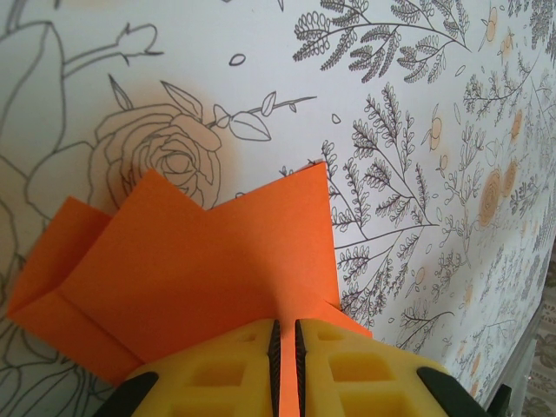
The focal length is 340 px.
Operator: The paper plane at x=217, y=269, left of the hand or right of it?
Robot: Left.
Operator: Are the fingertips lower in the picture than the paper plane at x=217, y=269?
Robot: Yes.
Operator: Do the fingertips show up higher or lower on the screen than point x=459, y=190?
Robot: Lower.
